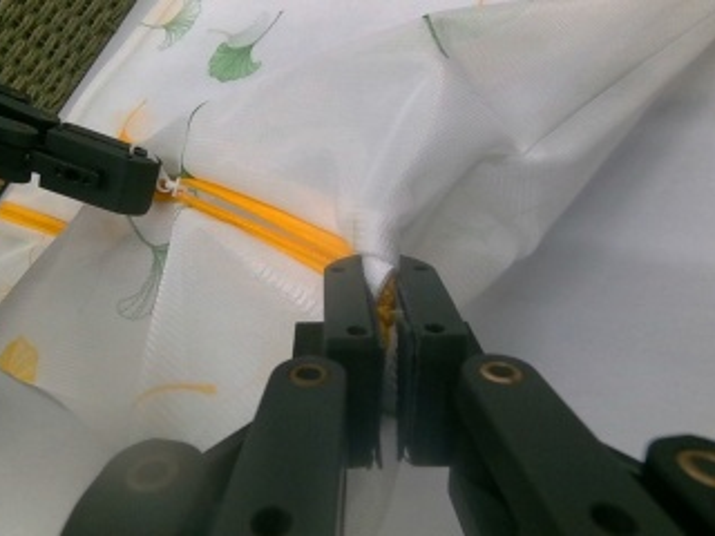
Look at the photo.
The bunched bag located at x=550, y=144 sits 151 mm from the camera.
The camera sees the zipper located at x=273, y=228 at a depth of 159 mm.
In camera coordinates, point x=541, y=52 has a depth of 151 mm.
